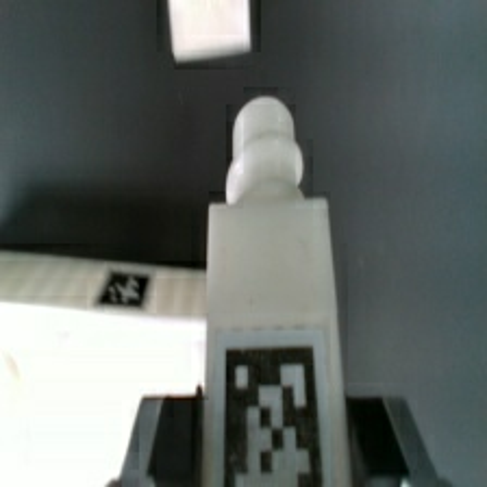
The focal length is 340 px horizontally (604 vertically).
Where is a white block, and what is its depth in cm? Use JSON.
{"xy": [211, 27], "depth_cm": 12.8}
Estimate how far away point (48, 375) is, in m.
0.194
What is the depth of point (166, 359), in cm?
19.7
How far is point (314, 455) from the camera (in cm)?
7.0
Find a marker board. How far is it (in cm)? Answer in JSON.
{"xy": [66, 279], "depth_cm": 16.5}
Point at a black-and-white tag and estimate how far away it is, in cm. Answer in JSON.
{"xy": [272, 418], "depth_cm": 7.2}
